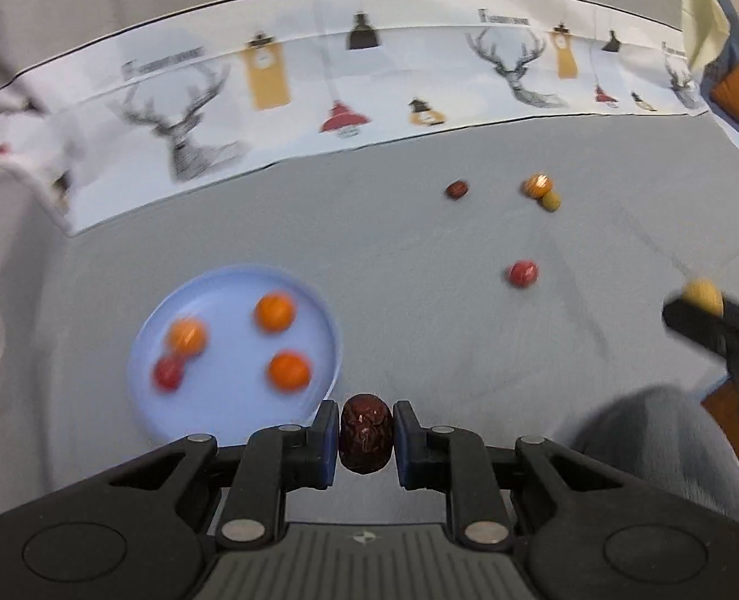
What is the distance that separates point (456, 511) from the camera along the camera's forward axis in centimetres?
6.5

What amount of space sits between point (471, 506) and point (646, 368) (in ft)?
1.36

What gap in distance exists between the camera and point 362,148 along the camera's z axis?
592 mm

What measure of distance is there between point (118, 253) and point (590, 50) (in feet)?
3.31

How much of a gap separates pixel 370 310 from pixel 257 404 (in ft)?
0.48

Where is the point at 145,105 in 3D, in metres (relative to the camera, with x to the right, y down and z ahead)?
(-0.349, -0.305, 0.525)

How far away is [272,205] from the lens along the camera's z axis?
1.685 ft

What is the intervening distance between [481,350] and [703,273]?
392mm

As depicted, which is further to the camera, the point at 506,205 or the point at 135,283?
the point at 506,205

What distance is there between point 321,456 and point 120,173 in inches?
24.46

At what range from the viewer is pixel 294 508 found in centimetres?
29.9

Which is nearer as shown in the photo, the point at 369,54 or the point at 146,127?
the point at 146,127

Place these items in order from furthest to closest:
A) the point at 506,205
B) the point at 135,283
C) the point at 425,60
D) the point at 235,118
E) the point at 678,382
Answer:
the point at 425,60
the point at 235,118
the point at 506,205
the point at 135,283
the point at 678,382

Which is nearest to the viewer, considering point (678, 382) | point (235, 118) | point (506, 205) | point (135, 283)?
point (678, 382)

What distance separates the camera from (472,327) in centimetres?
40.6

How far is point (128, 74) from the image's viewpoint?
48.8 centimetres

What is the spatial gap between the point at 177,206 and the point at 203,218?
0.06m

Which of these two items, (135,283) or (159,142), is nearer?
(135,283)

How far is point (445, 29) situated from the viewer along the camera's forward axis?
622 millimetres

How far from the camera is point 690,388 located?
354 mm

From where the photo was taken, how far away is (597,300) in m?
0.42

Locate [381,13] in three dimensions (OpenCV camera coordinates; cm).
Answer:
(2.1, -48.5, 57.7)

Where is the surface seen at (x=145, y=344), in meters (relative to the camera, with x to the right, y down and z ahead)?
(-0.218, 0.043, 0.361)
